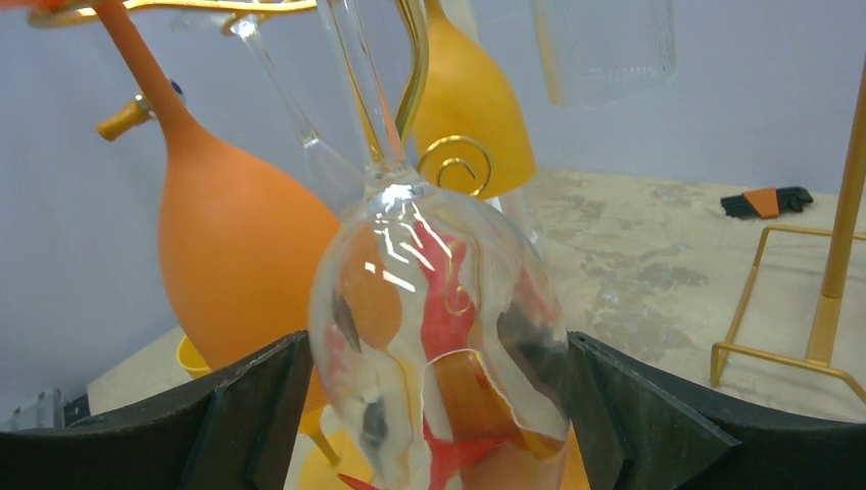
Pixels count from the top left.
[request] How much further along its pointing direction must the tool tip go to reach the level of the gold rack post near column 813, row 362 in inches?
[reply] Approx. 2.0 inches.
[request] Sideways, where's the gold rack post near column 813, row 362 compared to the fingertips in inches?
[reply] Right by 9.1 inches.
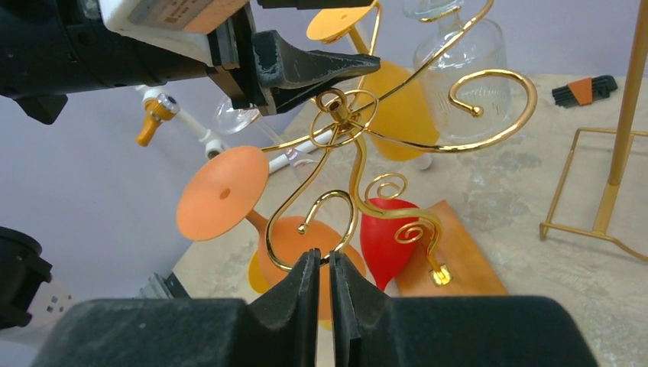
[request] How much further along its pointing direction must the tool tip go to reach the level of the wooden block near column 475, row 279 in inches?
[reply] Approx. 4.7 inches.
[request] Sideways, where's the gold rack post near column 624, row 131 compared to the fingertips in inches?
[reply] Right by 11.3 inches.
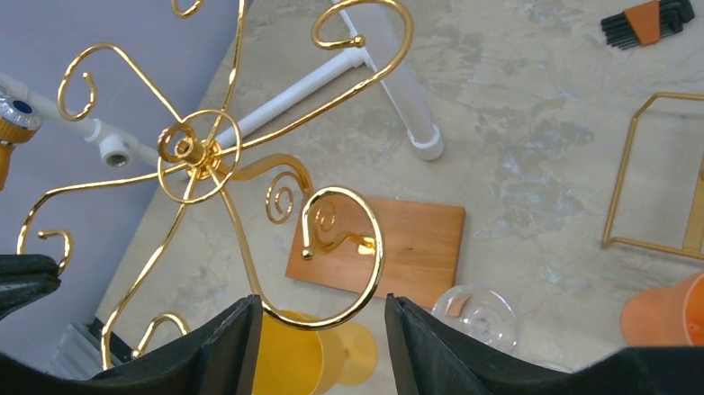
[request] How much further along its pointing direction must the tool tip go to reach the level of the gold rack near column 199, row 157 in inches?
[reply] Approx. 3.5 inches.
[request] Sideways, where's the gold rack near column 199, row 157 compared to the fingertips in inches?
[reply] Left by 2.7 inches.
